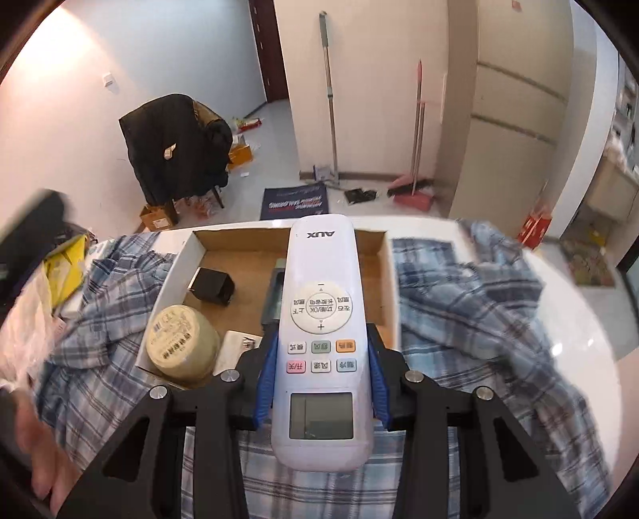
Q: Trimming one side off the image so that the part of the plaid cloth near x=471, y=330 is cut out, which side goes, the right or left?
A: Right.
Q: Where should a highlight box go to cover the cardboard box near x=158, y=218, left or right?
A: Left.
